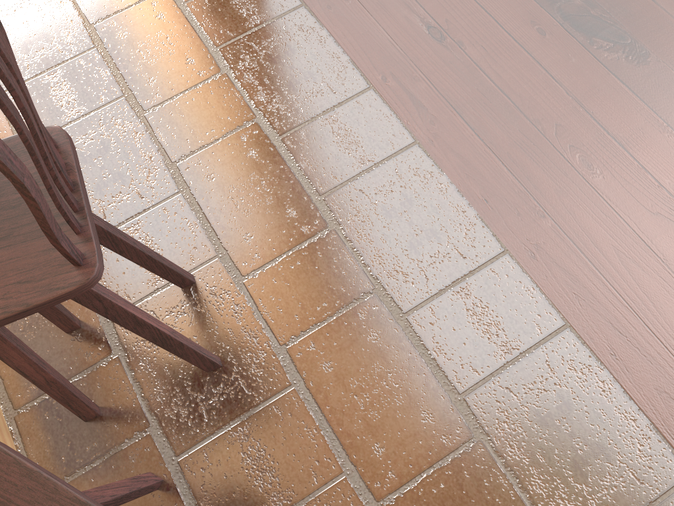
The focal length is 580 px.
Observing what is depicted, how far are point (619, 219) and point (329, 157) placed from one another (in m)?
1.01

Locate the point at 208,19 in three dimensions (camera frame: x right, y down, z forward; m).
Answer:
(-0.54, -0.97, 2.43)

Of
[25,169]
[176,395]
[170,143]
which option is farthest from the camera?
[170,143]

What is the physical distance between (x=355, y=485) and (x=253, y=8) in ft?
6.21

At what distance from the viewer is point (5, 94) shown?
774mm

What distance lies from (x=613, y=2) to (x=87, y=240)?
7.29 ft

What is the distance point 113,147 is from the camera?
2.20 m

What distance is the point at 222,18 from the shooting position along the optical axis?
2424mm

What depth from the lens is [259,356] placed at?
185cm

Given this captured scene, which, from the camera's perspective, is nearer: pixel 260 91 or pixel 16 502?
pixel 16 502

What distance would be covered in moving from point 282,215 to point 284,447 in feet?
2.53

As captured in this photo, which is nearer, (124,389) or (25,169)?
(25,169)

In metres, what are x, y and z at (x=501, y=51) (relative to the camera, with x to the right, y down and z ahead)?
(0.64, -0.78, 2.26)

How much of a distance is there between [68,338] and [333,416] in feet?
2.98

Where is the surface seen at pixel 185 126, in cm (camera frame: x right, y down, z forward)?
(-58, -48, 222)

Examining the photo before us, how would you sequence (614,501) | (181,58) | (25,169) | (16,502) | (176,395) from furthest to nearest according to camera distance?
(181,58) → (176,395) → (614,501) → (16,502) → (25,169)

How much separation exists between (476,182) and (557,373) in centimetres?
70

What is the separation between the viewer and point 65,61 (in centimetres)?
239

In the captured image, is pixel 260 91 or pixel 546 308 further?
pixel 260 91

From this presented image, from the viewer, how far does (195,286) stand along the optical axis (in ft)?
6.42

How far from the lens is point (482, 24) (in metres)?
2.32

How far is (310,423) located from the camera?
1.76 m

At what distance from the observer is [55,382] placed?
4.94 ft
